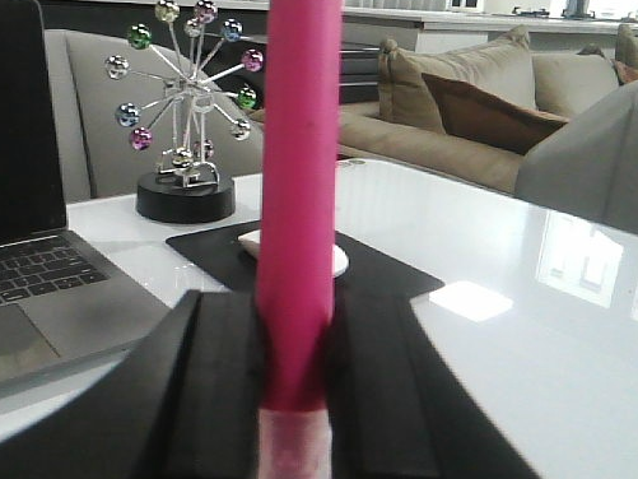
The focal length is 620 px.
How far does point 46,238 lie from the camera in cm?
53.7

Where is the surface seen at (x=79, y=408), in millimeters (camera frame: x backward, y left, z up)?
(-77, 29, -20)

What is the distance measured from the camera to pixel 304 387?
112 millimetres

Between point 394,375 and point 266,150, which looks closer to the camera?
point 394,375

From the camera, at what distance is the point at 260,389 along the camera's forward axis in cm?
9.4

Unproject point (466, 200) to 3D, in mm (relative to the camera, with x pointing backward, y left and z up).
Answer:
(-776, -182, 48)

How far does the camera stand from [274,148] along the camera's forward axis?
0.111m

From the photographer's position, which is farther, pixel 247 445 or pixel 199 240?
pixel 199 240

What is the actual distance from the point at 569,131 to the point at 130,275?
2.375 feet

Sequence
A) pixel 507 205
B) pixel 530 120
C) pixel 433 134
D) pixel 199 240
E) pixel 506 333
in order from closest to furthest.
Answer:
pixel 506 333 < pixel 199 240 < pixel 507 205 < pixel 530 120 < pixel 433 134

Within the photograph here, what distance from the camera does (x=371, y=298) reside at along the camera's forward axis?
0.113 meters

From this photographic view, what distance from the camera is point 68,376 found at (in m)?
0.371

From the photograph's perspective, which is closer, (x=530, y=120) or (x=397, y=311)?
(x=397, y=311)

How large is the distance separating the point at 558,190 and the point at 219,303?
2.992ft

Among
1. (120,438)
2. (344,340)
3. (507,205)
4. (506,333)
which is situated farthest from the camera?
(507,205)

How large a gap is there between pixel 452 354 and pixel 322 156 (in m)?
0.349

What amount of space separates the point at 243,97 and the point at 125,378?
24.64 inches

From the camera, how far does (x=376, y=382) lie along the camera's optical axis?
0.089m

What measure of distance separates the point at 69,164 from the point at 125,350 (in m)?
0.487

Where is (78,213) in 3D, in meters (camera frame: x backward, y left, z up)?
(-0.627, 0.244, 0.026)

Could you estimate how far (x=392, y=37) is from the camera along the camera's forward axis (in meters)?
2.246

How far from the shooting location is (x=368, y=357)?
9.5cm
